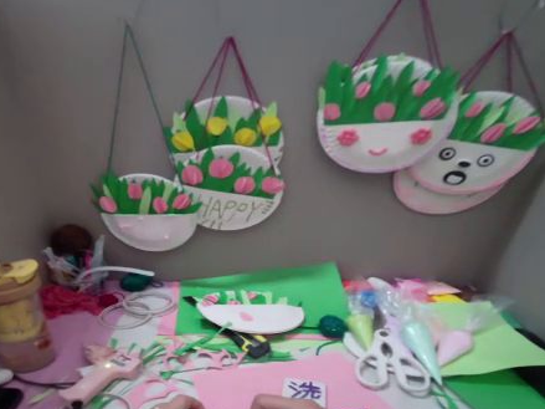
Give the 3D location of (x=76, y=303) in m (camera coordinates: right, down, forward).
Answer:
(-0.325, 0.210, 0.583)

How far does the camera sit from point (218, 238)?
0.729m

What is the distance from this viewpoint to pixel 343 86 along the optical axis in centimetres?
61.6

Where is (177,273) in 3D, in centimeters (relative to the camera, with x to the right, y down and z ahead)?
(-18.4, 17.4, 73.5)

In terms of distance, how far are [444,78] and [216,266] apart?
0.493m

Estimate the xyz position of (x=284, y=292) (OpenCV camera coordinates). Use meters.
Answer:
(0.024, 0.206, 0.683)

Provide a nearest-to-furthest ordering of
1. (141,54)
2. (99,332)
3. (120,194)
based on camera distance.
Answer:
(99,332) < (141,54) < (120,194)

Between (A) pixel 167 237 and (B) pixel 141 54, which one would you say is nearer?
(B) pixel 141 54

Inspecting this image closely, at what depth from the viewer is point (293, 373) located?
1.501ft

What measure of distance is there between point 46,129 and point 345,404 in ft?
2.160

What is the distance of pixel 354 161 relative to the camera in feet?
2.093

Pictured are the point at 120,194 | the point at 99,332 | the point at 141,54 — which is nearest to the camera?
the point at 99,332

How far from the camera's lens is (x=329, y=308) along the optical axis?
622mm

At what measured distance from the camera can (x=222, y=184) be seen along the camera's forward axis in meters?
0.652

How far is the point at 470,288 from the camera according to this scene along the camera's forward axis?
767 millimetres

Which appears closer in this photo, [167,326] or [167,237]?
[167,326]

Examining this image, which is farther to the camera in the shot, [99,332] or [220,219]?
[220,219]

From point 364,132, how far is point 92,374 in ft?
1.841

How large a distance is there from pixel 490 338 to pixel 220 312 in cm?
38.5

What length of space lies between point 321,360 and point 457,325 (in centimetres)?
22.8

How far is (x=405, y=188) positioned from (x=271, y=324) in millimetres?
363

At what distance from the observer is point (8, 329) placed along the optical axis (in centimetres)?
39.5

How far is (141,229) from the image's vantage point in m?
0.661
